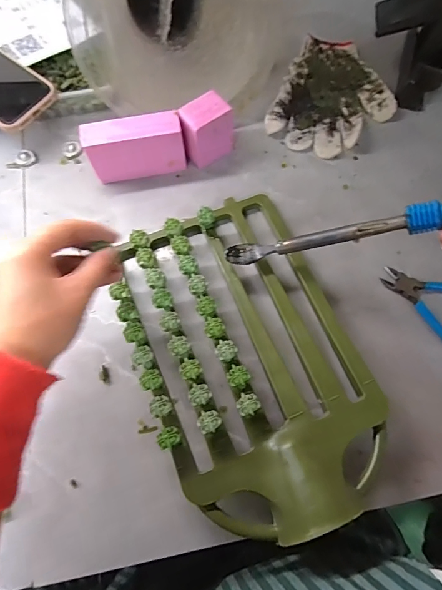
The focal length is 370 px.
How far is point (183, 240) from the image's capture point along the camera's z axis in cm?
39.4

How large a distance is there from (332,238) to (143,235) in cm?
19.5

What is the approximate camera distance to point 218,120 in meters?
0.425

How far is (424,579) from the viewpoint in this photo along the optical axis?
0.853ft

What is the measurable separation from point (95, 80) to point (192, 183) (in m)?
0.152

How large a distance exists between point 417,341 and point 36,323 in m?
0.370

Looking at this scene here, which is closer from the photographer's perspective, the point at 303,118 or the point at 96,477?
the point at 96,477

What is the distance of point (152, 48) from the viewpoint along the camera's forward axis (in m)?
0.485

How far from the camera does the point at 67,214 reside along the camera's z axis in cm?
45.9

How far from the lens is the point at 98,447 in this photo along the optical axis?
0.368 meters

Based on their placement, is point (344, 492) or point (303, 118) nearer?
point (344, 492)

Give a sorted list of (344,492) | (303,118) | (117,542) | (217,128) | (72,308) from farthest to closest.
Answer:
(303,118) > (217,128) > (117,542) > (344,492) > (72,308)

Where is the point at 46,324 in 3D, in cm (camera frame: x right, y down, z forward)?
(-11.8, 2.0, 25.4)

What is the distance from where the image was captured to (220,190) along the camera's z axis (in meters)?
0.463

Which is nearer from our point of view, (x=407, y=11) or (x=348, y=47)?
(x=407, y=11)

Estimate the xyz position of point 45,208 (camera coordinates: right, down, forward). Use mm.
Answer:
(-214, -106, 459)

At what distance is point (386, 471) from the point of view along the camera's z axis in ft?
1.214

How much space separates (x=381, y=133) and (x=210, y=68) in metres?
0.242

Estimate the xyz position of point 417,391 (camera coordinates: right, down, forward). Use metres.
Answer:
(0.209, 0.103, 0.389)

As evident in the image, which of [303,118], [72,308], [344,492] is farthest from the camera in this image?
[303,118]

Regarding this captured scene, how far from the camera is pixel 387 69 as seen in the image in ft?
1.875

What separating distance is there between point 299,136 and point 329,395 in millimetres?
334

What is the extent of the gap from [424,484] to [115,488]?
0.982 feet
